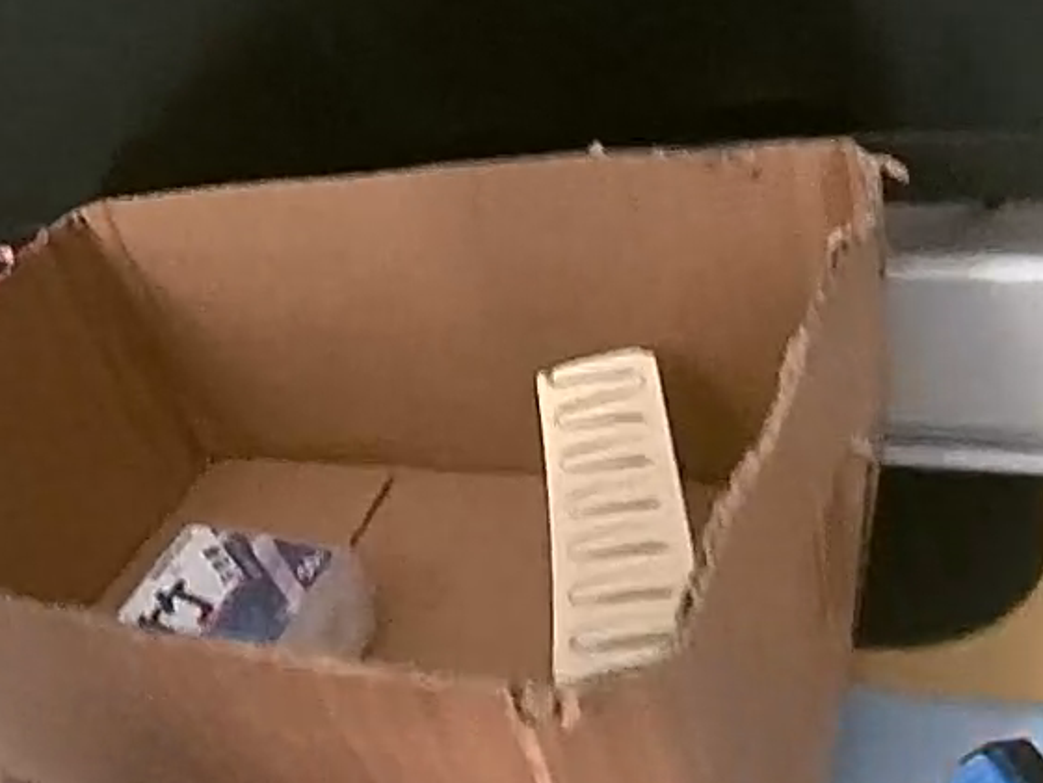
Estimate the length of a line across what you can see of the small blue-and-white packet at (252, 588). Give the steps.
Actual span ≈ 6.0 cm
Opposite edges: (145, 573), (370, 605)
Span in the image = √((370 − 145)² + (605 − 573)²) = 227 px
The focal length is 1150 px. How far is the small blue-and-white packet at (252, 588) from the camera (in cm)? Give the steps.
Distance = focal length × actual span / span in the image = 1150 × 6.0 / 227 = 30.4 cm
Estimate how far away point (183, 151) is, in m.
0.313
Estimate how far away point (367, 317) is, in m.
0.317
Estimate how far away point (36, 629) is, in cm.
17.7
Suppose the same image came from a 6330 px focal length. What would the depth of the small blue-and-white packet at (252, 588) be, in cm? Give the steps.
Distance = focal length × actual span / span in the image = 6330 × 6.0 / 227 = 167.3 cm
